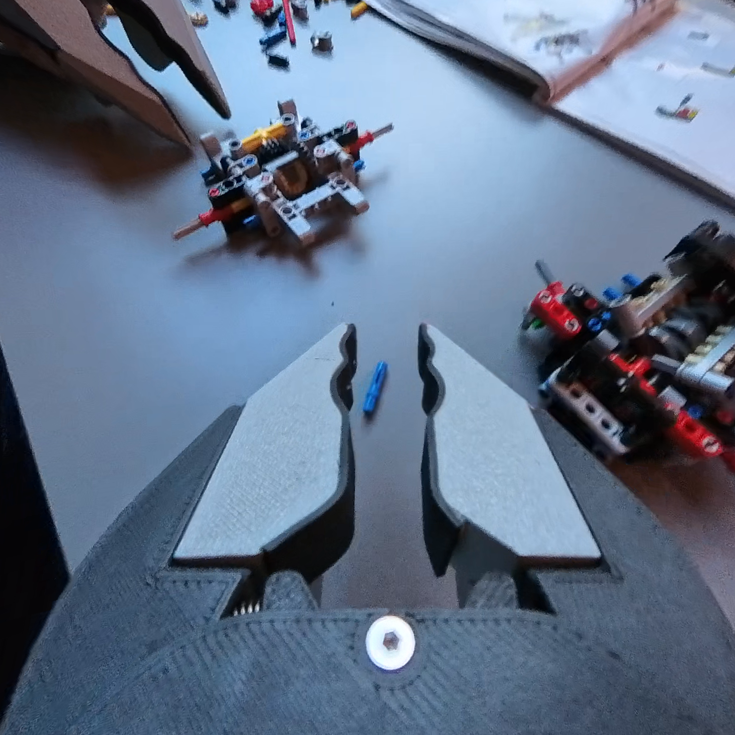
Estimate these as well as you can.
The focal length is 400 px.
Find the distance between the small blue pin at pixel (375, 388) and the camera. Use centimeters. 17.3 centimeters
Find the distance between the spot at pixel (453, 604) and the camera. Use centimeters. 14.2 centimeters
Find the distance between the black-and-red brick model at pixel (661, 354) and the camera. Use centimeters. 15.4 centimeters
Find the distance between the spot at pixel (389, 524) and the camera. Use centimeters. 15.4 centimeters
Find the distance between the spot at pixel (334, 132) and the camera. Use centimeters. 21.6 centimeters
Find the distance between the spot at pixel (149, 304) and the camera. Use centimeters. 19.9 centimeters
